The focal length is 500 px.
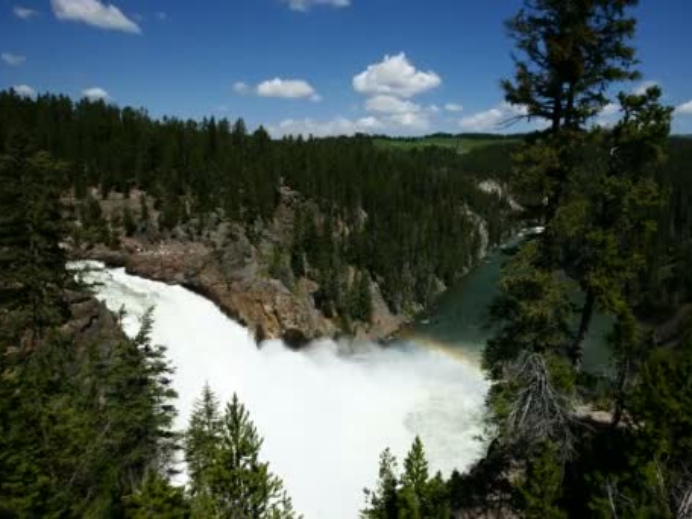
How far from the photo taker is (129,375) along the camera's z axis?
22.5 m

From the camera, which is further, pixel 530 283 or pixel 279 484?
pixel 279 484

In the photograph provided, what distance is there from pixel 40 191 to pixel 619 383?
2285 centimetres

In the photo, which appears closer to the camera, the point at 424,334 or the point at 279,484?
the point at 279,484

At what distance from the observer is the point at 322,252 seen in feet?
227

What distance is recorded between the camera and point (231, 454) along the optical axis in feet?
46.6

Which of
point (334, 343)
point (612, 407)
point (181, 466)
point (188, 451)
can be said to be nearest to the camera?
point (612, 407)

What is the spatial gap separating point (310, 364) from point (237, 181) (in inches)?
1450

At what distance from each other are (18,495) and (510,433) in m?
12.2

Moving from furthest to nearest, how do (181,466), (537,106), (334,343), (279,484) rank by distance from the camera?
(334,343)
(181,466)
(279,484)
(537,106)

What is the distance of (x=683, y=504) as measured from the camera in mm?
9736

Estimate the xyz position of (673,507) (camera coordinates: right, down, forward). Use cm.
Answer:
(816, 620, 1179)

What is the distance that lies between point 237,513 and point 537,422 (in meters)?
8.45

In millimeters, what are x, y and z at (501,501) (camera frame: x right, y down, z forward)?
(4941, 7679, 15455)

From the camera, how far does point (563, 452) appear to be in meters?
12.8

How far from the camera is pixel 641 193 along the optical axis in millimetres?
12155

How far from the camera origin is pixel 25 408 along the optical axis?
14934mm

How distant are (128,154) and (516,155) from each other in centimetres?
6792

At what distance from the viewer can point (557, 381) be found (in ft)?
42.2

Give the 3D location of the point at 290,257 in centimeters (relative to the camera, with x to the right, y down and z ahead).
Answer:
(-739, -31, 6888)

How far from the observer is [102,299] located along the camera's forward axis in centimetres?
3830

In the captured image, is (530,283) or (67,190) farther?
(67,190)

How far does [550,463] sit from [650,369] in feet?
14.0
